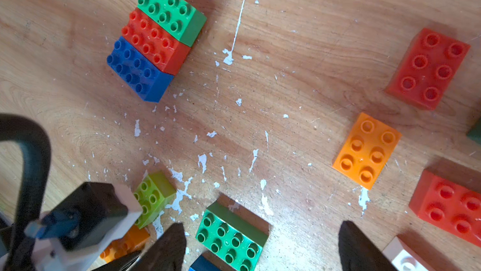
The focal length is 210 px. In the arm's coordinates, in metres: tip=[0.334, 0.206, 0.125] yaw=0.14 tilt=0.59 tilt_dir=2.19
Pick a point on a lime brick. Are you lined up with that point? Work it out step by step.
Lime brick: pixel (154, 194)
Spot straight below the gripper: (299, 178)
Offset right in the picture: about -0.150 m
Offset up in the picture: about -0.023 m
Picture right, in the arm's axes = (cos(yaw), sin(yaw)) = (cos(0.14), sin(0.14)) = (0.990, 0.140)
Picture up, in the arm's axes = (-sin(yaw), cos(yaw)) = (-0.140, 0.990)
Move = offset right * picture right + offset up * picture up = -0.150 * (0.990, 0.140) + (-0.023) * (-0.140, 0.990) = (-0.145, -0.044) m
Goal = tip + move = (0.334, 0.206) + (-0.145, -0.044) = (0.189, 0.162) m
Length of the move = sqrt((-0.145)^2 + (-0.044)^2) = 0.152 m
Lined up (within 0.02 m)? 0.152 >= 0.02, so no
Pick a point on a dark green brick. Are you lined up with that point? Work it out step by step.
Dark green brick: pixel (181, 20)
Spot straight below the gripper: (299, 178)
Offset right in the picture: about -0.102 m
Offset up in the picture: about 0.136 m
Picture right, in the arm's axes = (cos(yaw), sin(yaw)) = (cos(0.14), sin(0.14)) = (0.990, 0.140)
Picture up, in the arm's axes = (-sin(yaw), cos(yaw)) = (-0.140, 0.990)
Move = offset right * picture right + offset up * picture up = -0.102 * (0.990, 0.140) + 0.136 * (-0.140, 0.990) = (-0.120, 0.120) m
Goal = tip + move = (0.334, 0.206) + (-0.120, 0.120) = (0.214, 0.326) m
Length of the move = sqrt((-0.120)^2 + 0.120^2) = 0.170 m
Lined up (within 0.02 m)? 0.170 >= 0.02, so no
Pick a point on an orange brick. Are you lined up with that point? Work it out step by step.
Orange brick: pixel (373, 139)
Spot straight below the gripper: (299, 178)
Offset right in the picture: about 0.060 m
Offset up in the picture: about 0.036 m
Picture right, in the arm's axes = (cos(yaw), sin(yaw)) = (cos(0.14), sin(0.14)) = (0.990, 0.140)
Picture up, in the arm's axes = (-sin(yaw), cos(yaw)) = (-0.140, 0.990)
Move = offset right * picture right + offset up * picture up = 0.060 * (0.990, 0.140) + 0.036 * (-0.140, 0.990) = (0.054, 0.044) m
Goal = tip + move = (0.334, 0.206) + (0.054, 0.044) = (0.388, 0.250) m
Length of the move = sqrt(0.054^2 + 0.044^2) = 0.070 m
Lined up (within 0.02 m)? 0.070 >= 0.02, so no
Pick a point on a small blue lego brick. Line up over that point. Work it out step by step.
Small blue lego brick: pixel (139, 73)
Spot straight below the gripper: (299, 178)
Offset right in the picture: about -0.151 m
Offset up in the picture: about 0.093 m
Picture right, in the arm's axes = (cos(yaw), sin(yaw)) = (cos(0.14), sin(0.14)) = (0.990, 0.140)
Picture up, in the arm's axes = (-sin(yaw), cos(yaw)) = (-0.140, 0.990)
Move = offset right * picture right + offset up * picture up = -0.151 * (0.990, 0.140) + 0.093 * (-0.140, 0.990) = (-0.163, 0.071) m
Goal = tip + move = (0.334, 0.206) + (-0.163, 0.071) = (0.171, 0.277) m
Length of the move = sqrt((-0.163)^2 + 0.071^2) = 0.178 m
Already lined up (within 0.02 m)? 0.178 >= 0.02, so no
